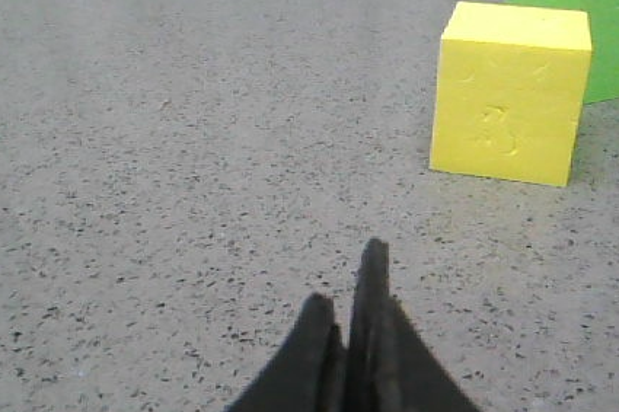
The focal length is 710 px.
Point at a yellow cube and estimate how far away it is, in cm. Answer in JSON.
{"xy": [514, 61], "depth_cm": 28.8}
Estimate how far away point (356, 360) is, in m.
0.115
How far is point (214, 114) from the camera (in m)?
0.372
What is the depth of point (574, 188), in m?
0.308
